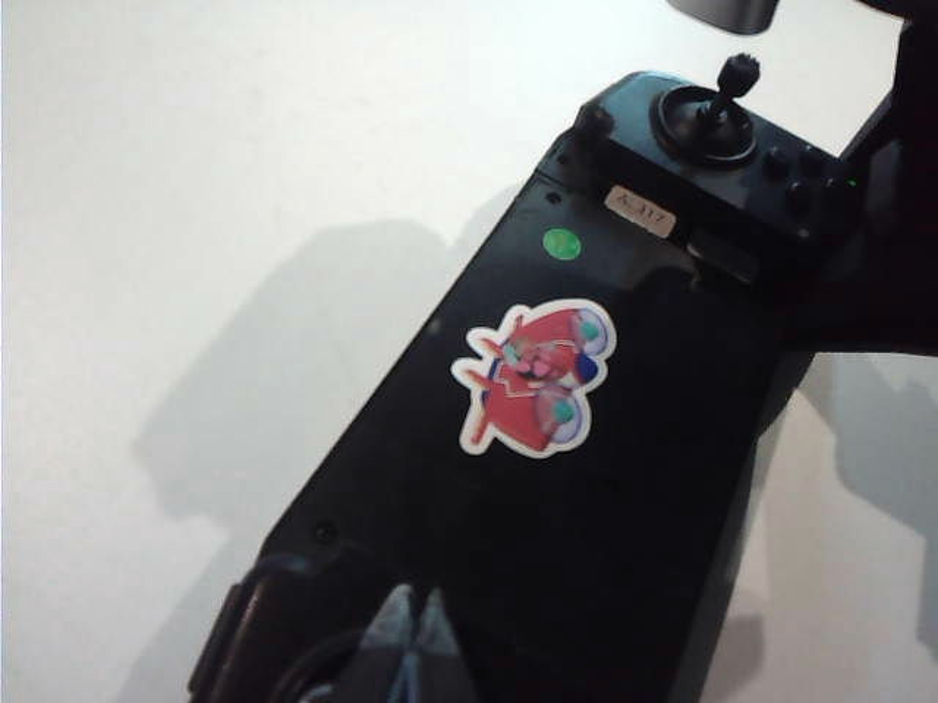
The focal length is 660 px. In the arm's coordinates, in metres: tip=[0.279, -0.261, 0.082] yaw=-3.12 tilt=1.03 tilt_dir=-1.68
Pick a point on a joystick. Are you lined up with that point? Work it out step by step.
Joystick: pixel (701, 123)
Going straight down, the gripper lands at: (379, 656)
Gap right in the image ≈ 0.073 m
Gap up in the image ≈ 0.134 m
Image right, in the arm's axes = (cos(yaw), sin(yaw)) = (cos(-3.12), sin(-3.12)) = (-1.000, -0.022)
Image up, in the arm's axes = (-sin(yaw), cos(yaw)) = (0.022, -1.000)
Move = gap right × image right + gap up × image up = 0.073 × (-1.000, -0.022) + 0.134 × (0.022, -1.000) = (-0.070, -0.136) m
Goal = tip + move = (0.279, -0.261) + (-0.070, -0.136) = (0.209, -0.397) m
Length of the move = √((-0.070)² + (-0.136)²) = 0.153 m
Lined up (within 0.02 m)? 0.153 ≥ 0.02, so no
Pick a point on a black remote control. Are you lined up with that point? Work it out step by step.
Black remote control: pixel (543, 467)
Going straight down, the gripper lands at: (379, 656)
Gap right in the image ≈ 0.029 m
Gap up in the image ≈ 0.035 m
Image right, in the arm's axes = (cos(yaw), sin(yaw)) = (cos(-3.12), sin(-3.12)) = (-1.000, -0.022)
Image up, in the arm's axes = (-sin(yaw), cos(yaw)) = (0.022, -1.000)
Move = gap right × image right + gap up × image up = 0.029 × (-1.000, -0.022) + 0.035 × (0.022, -1.000) = (-0.028, -0.036) m
Goal = tip + move = (0.279, -0.261) + (-0.028, -0.036) = (0.251, -0.297) m
Length of the move = √((-0.028)² + (-0.036)²) = 0.046 m
Lined up (within 0.02 m)? 0.046 ≥ 0.02, so no
